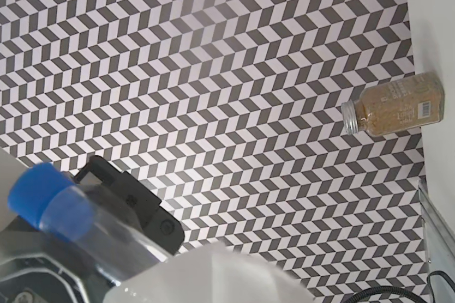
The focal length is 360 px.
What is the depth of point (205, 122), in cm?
67.4
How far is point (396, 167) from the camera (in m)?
0.650
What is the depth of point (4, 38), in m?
0.677
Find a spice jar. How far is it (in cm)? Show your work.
Pixel: (394, 104)
Endpoints: (388, 82), (399, 132)
Size in pixels = √((399 - 388)² + (132 - 82)²) = 51 px
True size ≈ 6.0 cm
Depth = focal length × true size / size in pixels = 360 × 6.0 / 51 = 42.4 cm
